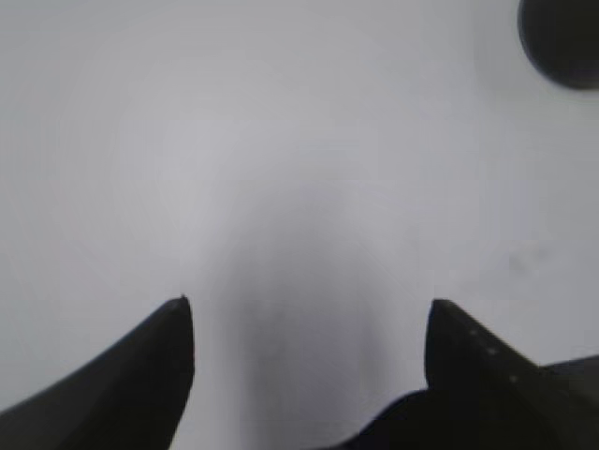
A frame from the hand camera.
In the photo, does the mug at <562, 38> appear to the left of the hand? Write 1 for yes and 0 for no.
0
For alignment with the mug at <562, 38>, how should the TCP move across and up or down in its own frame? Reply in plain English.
In the gripper's own frame, pointing the fingers straight at the mug at <562, 38> calls for a shift of 16.2 centimetres right and 7.2 centimetres up.
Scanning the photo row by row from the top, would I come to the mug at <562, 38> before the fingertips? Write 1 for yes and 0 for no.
1.
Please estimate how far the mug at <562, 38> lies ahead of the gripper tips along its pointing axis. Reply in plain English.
Along where the gripper points, the separation between its tips and the mug at <562, 38> is 21.5 centimetres.
